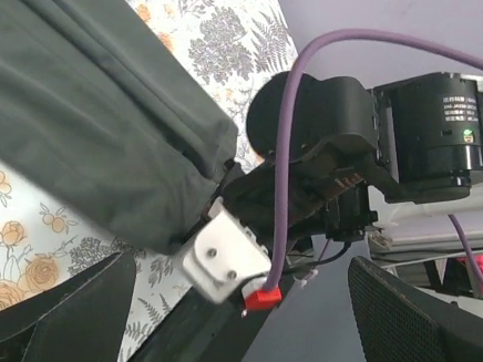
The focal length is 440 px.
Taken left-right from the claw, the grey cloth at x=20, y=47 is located 0.184 m left.
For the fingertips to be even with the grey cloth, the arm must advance 0.249 m.
